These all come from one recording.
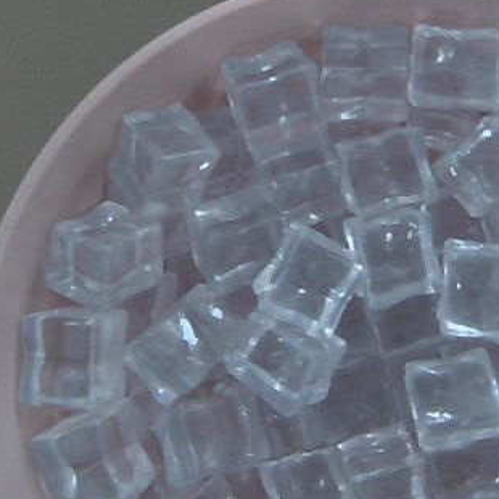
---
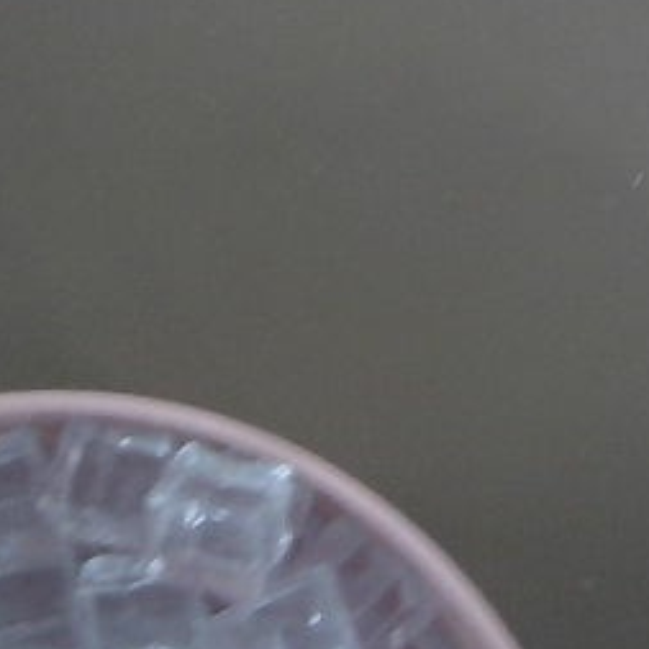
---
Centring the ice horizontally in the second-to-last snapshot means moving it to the right.
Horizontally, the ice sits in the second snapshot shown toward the left.
